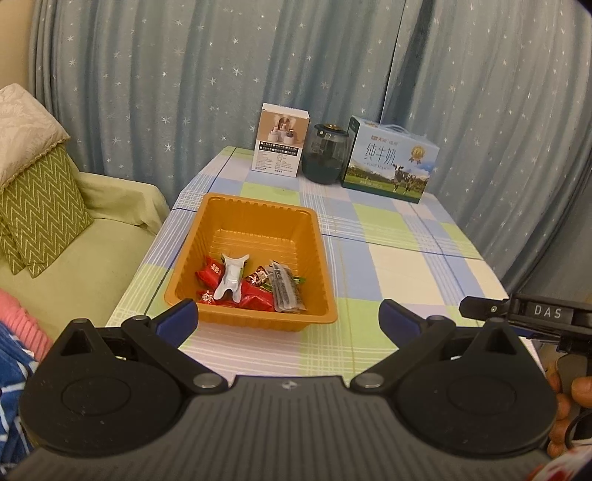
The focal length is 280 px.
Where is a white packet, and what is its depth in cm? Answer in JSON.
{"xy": [231, 281], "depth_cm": 40.0}
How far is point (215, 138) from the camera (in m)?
0.97
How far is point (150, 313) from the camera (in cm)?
35.0
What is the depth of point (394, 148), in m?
0.75
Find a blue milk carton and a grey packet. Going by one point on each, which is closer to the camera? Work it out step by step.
Blue milk carton: pixel (390, 164), depth ≈ 78.0 cm
Grey packet: pixel (286, 291), depth ≈ 39.2 cm
Compare the depths: 39.2 < 78.0
Closer: grey packet
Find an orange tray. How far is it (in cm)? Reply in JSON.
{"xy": [258, 212], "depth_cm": 52.8}
